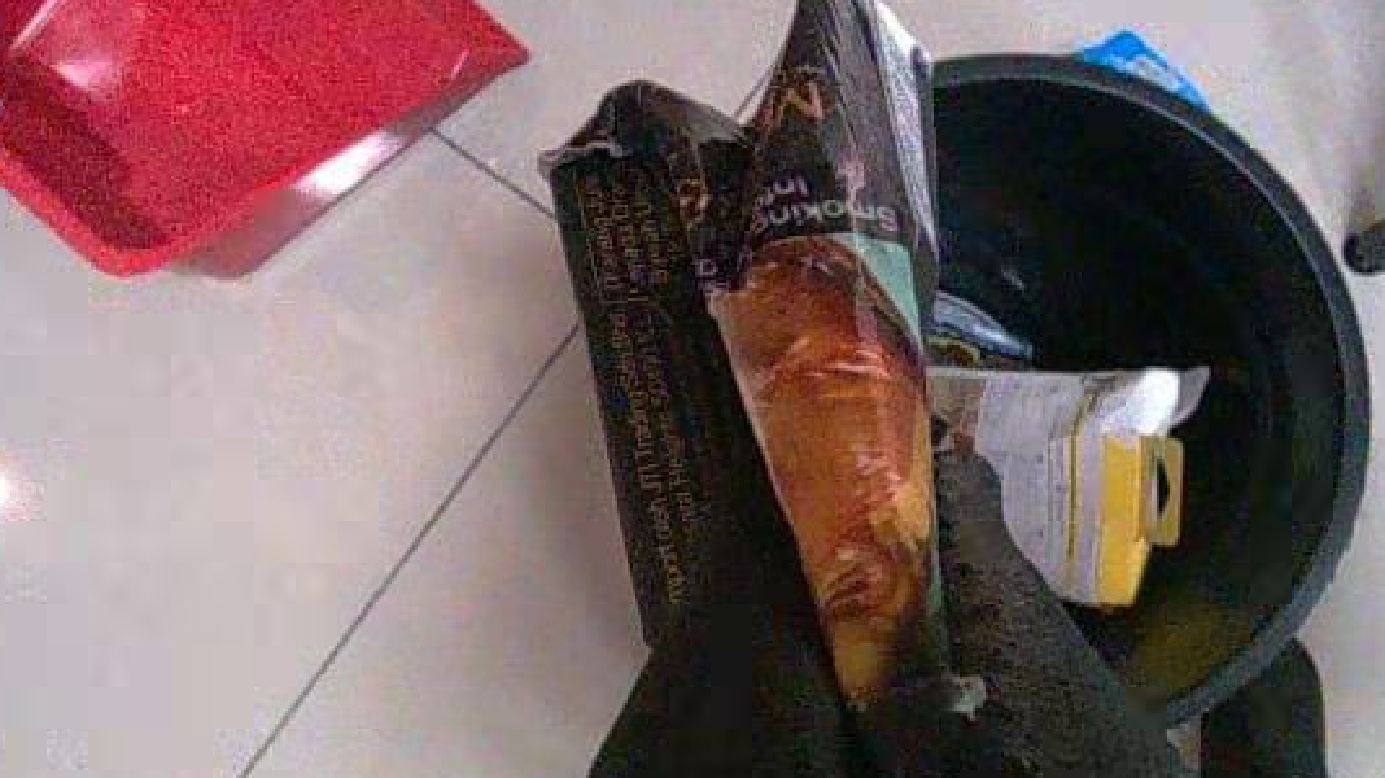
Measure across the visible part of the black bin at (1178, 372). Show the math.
True span ≈ 22.8 cm
Endpoints: (1051, 57), (1286, 639)
Span in the image = √((1286 − 1051)² + (639 − 57)²) = 628 px
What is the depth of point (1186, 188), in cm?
41.7
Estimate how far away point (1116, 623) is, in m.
0.452
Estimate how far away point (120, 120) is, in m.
0.614
